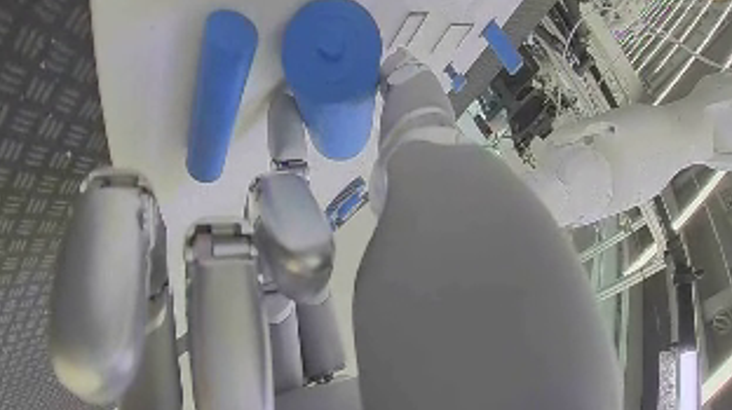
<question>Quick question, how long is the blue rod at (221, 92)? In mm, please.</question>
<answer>52 millimeters, roughly.</answer>
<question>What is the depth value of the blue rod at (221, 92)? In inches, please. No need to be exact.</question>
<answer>Approximately 3 inches.</answer>
